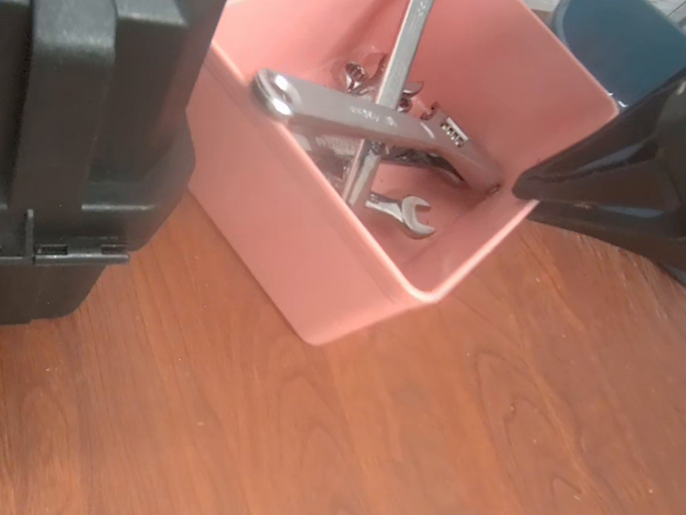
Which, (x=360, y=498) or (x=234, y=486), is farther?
(x=360, y=498)

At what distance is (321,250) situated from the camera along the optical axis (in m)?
0.269

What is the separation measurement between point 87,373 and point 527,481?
0.255 metres

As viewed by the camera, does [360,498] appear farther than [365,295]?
Yes

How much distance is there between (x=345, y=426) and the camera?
0.305 metres

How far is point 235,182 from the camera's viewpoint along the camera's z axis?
0.918 feet

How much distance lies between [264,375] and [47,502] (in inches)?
4.79

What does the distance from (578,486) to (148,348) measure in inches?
10.50

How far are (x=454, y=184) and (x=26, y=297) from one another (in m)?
0.317

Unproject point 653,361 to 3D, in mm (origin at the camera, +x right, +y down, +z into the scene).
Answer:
(201, 69, 472)

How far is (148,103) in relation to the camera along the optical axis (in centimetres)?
13.4

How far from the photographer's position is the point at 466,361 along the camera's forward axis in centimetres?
37.6

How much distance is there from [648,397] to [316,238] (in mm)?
292

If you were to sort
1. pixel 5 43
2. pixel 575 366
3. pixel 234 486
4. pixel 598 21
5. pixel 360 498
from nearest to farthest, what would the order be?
pixel 5 43 → pixel 234 486 → pixel 360 498 → pixel 575 366 → pixel 598 21

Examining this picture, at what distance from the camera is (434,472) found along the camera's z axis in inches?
12.80

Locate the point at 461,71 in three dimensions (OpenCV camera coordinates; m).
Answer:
(0.075, -0.121, 0.444)

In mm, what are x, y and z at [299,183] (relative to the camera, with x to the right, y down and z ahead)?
(-21, -31, 256)

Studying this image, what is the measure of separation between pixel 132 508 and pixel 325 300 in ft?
0.422

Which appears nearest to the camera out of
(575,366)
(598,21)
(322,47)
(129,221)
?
(129,221)

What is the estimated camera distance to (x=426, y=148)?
0.392 meters

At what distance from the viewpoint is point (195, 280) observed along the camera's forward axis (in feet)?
0.943

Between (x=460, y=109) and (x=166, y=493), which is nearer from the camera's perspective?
(x=166, y=493)

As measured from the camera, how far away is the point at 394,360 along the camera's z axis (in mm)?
344
